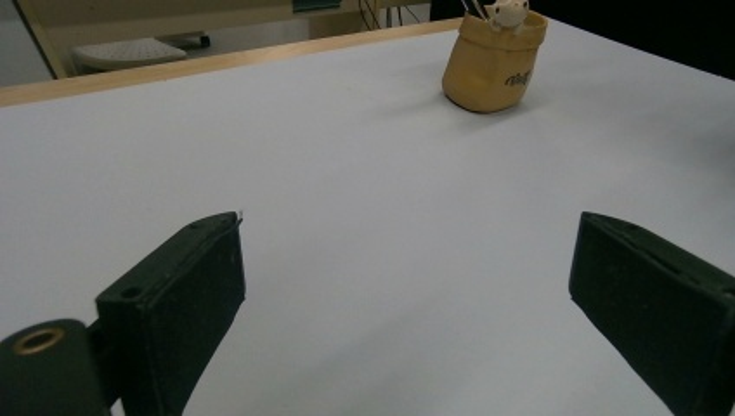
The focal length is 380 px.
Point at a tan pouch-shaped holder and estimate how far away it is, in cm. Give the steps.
Location: (487, 71)
Edge pixels: (455, 45), (531, 71)
Size in the image = √((531 − 455)² + (71 − 45)²) = 80 px
Actual size ≈ 7.3 cm
Distance from the camera = focal length × actual size / size in the image = 380 × 7.3 / 80 = 34.7 cm
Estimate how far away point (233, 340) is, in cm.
17.4
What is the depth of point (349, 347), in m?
0.18
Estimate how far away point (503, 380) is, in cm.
16.9
